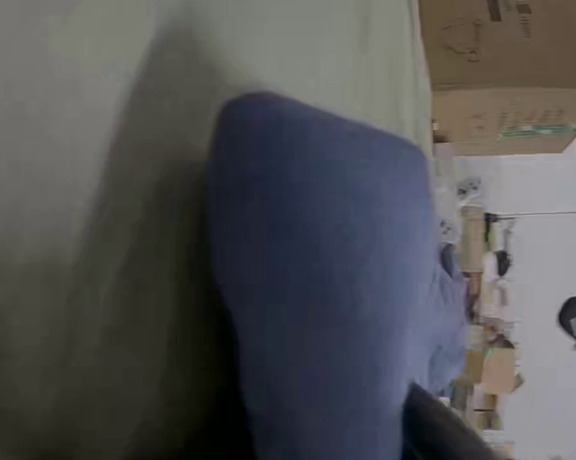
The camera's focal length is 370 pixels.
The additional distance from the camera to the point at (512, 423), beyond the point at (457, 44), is 1.84 m.
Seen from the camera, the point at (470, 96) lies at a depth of 0.77 m.
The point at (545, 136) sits 0.92 m from the camera.
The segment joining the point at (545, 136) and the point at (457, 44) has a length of 0.45 m.
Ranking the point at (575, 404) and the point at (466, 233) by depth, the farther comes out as the point at (575, 404).
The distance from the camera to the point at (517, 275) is 2.76 m.
